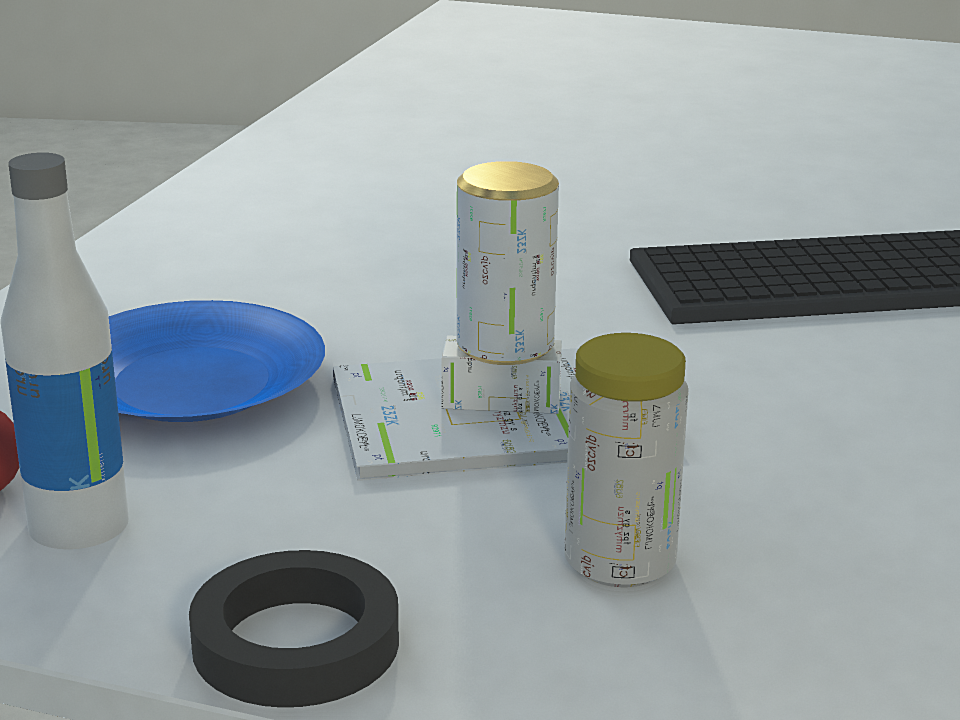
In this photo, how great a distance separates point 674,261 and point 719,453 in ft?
0.99

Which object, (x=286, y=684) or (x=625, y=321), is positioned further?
(x=625, y=321)

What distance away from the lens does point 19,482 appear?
1.03 metres

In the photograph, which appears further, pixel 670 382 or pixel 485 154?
pixel 485 154

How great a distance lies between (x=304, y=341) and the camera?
1.18 metres

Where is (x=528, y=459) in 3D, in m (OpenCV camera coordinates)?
(0.032, 0.065, 1.057)

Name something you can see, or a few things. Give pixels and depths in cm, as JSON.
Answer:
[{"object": "bottle", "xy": [60, 371], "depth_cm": 91.3}, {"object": "jar", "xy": [625, 458], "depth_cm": 88.7}]

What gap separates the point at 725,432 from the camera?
1.10 metres

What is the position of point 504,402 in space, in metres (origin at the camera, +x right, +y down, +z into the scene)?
(0.017, 0.029, 1.098)

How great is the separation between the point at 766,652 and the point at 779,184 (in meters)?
0.77

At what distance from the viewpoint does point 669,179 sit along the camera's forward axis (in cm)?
156.5

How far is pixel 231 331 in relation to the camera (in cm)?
121.6

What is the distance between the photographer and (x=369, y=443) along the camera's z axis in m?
1.06

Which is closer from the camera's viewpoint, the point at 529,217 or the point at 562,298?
the point at 529,217

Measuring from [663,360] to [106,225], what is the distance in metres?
0.71

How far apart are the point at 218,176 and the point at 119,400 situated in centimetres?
48.3

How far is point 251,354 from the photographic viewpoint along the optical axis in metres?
1.20

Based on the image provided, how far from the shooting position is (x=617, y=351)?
89.9 centimetres
